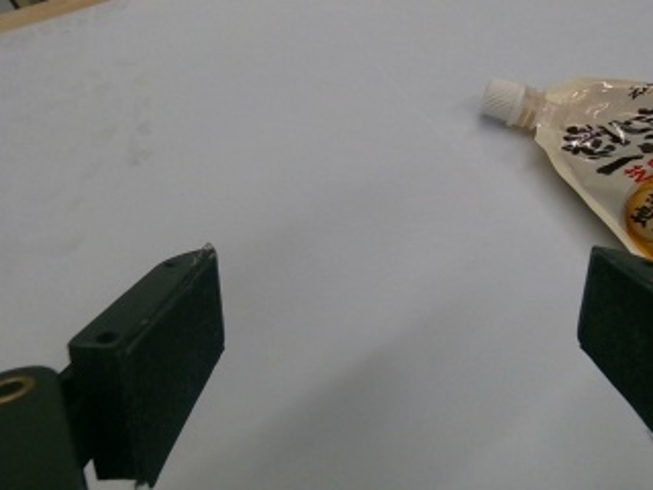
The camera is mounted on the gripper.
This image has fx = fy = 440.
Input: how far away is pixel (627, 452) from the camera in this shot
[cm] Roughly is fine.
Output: around 12 centimeters
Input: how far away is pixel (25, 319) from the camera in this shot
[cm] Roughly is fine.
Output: around 17 centimeters
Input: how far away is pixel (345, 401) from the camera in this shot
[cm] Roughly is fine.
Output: around 14 centimeters
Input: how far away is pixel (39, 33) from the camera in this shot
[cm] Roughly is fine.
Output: around 31 centimeters
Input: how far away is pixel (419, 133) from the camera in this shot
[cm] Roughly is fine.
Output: around 21 centimeters
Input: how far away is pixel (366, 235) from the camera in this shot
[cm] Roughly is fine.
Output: around 18 centimeters
